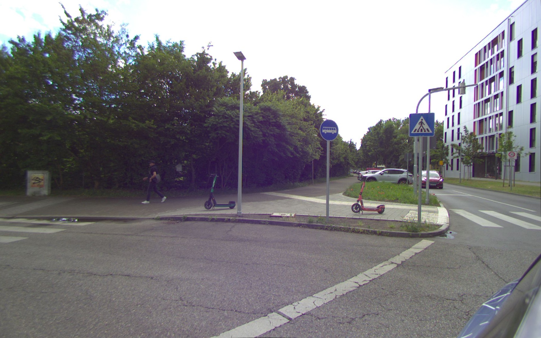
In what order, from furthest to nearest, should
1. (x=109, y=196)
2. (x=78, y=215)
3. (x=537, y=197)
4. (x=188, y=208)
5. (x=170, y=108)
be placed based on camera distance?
(x=537, y=197) → (x=170, y=108) → (x=109, y=196) → (x=188, y=208) → (x=78, y=215)

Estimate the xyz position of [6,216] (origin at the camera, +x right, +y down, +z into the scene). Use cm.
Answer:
(-813, 152, 873)

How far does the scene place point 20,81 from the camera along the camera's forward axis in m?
11.7

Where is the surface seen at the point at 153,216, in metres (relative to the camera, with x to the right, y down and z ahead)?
(-3.62, 1.57, 8.96)

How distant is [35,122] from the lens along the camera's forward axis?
525 inches

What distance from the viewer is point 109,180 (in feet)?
56.5

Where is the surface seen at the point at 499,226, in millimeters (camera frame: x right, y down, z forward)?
(6219, 1573, 7476)

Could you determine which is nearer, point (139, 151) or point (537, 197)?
point (139, 151)

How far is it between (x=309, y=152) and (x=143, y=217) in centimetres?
1127

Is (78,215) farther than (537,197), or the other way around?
(537,197)

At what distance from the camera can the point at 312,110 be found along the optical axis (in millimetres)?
31381

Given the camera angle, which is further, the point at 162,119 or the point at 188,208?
the point at 162,119

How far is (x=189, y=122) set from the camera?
14220 millimetres

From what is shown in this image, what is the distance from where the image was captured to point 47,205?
1064 cm

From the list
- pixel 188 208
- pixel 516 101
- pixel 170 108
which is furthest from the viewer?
pixel 516 101

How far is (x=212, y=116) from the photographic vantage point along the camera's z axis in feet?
44.5

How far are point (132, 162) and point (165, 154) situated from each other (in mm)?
1831

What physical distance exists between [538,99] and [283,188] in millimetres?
34970

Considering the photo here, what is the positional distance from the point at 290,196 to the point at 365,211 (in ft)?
15.2

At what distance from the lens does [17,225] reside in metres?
7.47

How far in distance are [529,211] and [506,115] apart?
36.9 metres

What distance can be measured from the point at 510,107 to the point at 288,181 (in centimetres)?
3614

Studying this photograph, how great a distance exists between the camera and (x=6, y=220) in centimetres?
813
